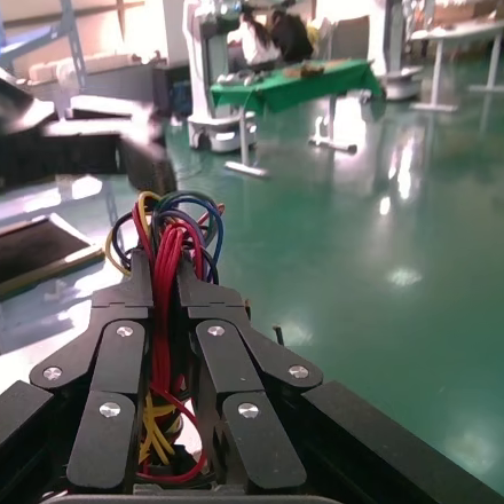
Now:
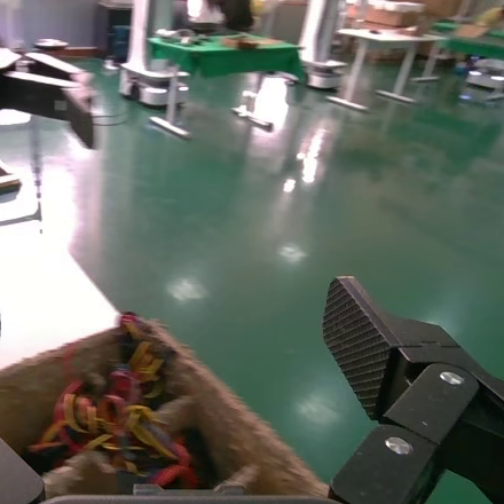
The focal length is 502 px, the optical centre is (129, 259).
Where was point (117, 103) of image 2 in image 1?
[188, 157]
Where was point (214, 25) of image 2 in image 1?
[273, 62]
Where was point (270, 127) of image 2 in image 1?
[353, 149]
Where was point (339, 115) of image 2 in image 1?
[427, 121]
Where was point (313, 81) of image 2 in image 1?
[390, 94]
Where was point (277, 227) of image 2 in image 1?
[381, 252]
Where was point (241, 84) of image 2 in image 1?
[312, 112]
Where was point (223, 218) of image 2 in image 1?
[321, 252]
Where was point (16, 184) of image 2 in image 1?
[100, 255]
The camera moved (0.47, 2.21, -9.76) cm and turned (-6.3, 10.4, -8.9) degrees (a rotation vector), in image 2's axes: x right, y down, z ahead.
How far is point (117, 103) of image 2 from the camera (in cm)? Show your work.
In image 1: (188, 157)
Lens distortion: small
Corrected for the turn = (188, 157) rotated by (6.3, -10.4, 8.9) degrees = (117, 103)
Disparity in x = 117 - 117 = 0 px, too small to triangulate
Depth ≈ 477.1 cm
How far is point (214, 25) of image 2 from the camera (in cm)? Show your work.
In image 1: (273, 62)
Lens distortion: small
Corrected for the turn = (273, 62) rotated by (6.3, -10.4, 8.9) degrees = (216, 23)
Disparity in x = 216 - 214 = 2 px, too small to triangulate
Depth ≈ 694.3 cm
